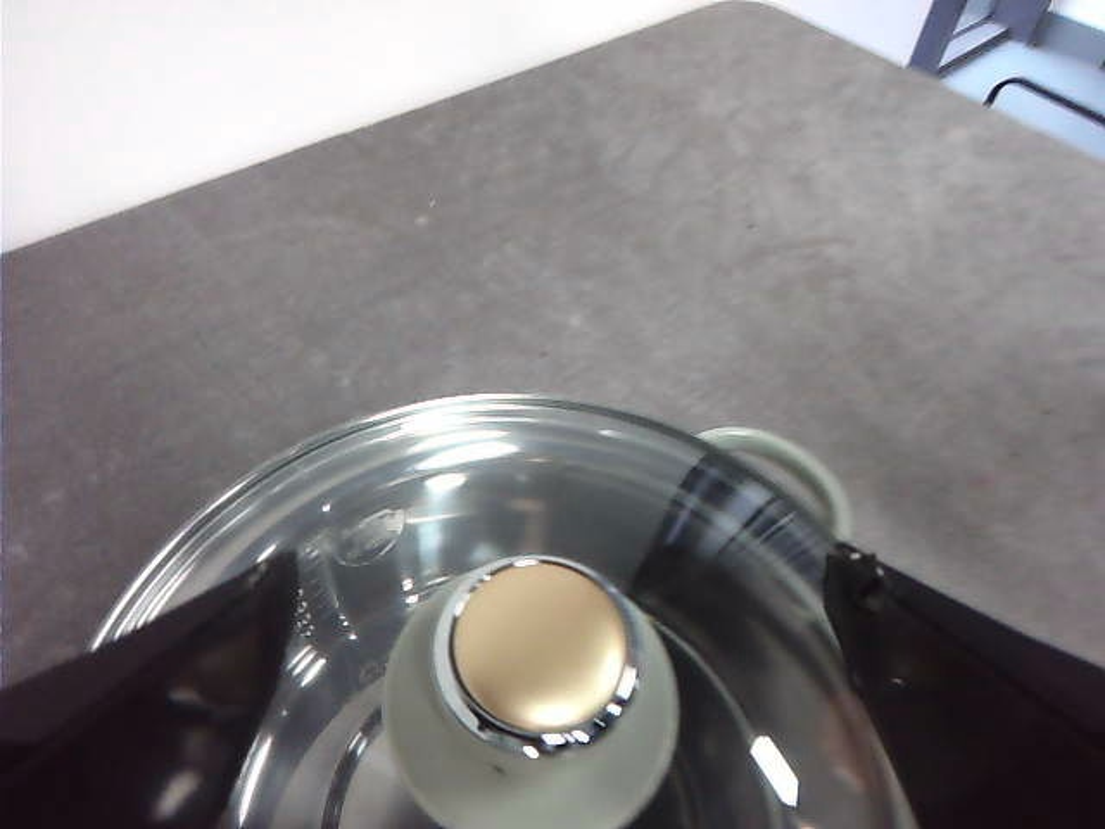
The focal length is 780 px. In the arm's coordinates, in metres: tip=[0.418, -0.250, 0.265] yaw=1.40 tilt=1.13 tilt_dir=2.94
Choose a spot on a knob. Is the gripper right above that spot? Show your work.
Knob: pixel (537, 646)
Going straight down, the gripper lands at: (550, 702)
Error right in the image ≈ -0.003 m
Error up in the image ≈ 0.013 m
Image right, in the arm's axes = (cos(yaw), sin(yaw)) = (cos(1.40), sin(1.40)) = (0.170, 0.985)
Image up, in the arm's axes = (-sin(yaw), cos(yaw)) = (-0.985, 0.170)
Move = error right × image right + error up × image up = -0.003 × (0.170, 0.985) + 0.013 × (-0.985, 0.170) = (-0.013, -0.001) m
Goal = tip + move = (0.418, -0.250) + (-0.013, -0.001) = (0.405, -0.251) m
Length of the move = √((-0.013)² + (-0.001)²) = 0.013 m
Lined up (within 0.02 m)? 0.013 < 0.02, so yes
